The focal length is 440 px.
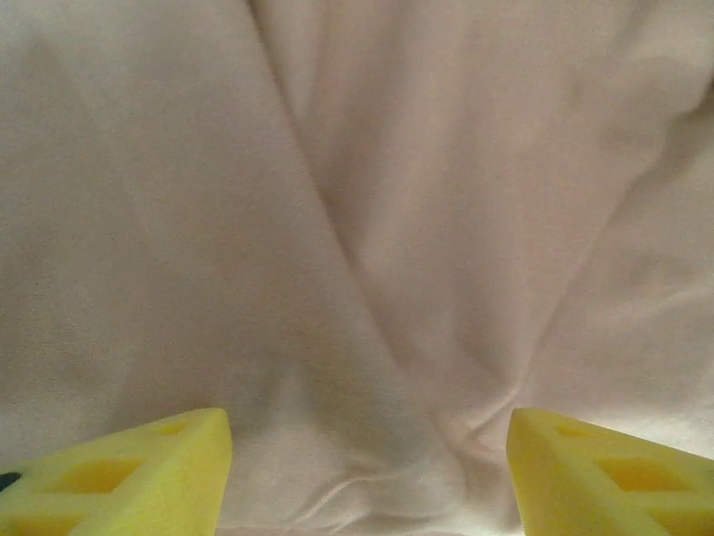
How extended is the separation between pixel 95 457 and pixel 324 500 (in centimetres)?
5.3

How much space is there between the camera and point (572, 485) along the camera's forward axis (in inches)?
2.60

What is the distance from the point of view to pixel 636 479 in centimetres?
7.1

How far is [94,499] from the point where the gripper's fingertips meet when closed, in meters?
0.05

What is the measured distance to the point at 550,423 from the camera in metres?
0.08

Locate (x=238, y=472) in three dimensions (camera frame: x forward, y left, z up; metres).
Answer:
(0.099, 0.028, -0.046)

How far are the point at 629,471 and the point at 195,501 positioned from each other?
2.92 inches

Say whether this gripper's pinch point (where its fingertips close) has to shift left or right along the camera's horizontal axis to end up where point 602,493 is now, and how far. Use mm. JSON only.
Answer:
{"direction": "right", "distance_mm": 32}

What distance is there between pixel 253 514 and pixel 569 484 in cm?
7.1

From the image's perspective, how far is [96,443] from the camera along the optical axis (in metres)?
0.07

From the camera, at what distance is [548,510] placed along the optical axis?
0.07 m

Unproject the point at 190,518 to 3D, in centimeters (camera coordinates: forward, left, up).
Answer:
(7.5, 3.0, -4.3)

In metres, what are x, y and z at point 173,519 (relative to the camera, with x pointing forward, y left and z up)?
(0.069, 0.030, -0.040)

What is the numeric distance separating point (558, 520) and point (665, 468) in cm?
1.9

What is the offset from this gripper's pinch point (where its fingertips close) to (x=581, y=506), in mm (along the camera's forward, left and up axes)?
(-29, -31, 0)

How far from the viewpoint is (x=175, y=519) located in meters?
0.07

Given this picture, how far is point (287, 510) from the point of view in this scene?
10.1 centimetres

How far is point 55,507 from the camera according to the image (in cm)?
5.8

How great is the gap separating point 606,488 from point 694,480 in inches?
0.54

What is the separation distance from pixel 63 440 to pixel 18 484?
31 millimetres

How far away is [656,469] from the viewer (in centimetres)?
6.8
